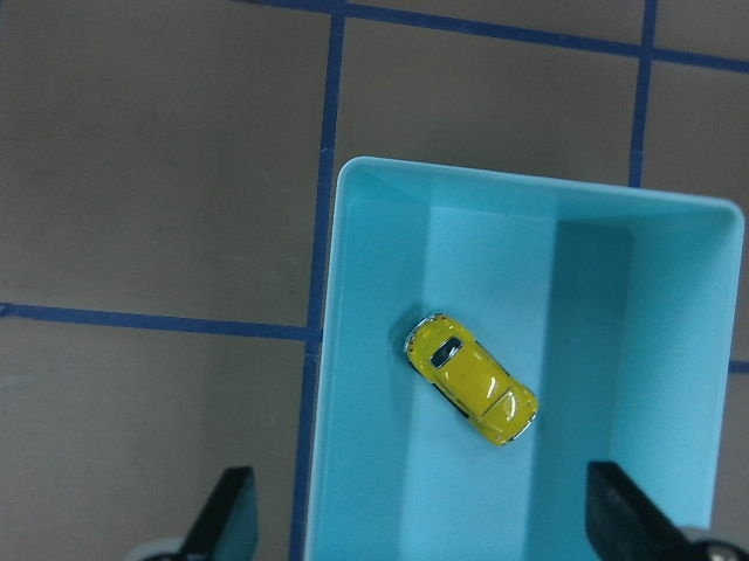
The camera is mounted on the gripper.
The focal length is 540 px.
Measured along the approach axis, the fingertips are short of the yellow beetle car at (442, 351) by 215 mm.
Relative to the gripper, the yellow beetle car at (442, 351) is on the right.
